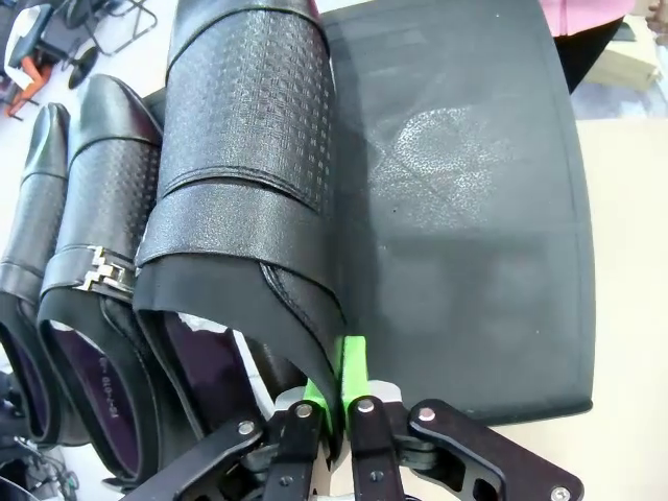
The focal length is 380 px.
From the camera's viewpoint, the closer of the stand at (470, 209) and the held shoe at (245, 157) is the held shoe.
The spot at (628, 50) is farther from the camera than the spot at (424, 469) by 69.9 cm.
The distance between the camera and the spot at (26, 222) comes out to 20.7 cm.
Comparing the spot at (529, 280) and the spot at (644, 109), the smaller distance from the camera belongs to the spot at (529, 280).
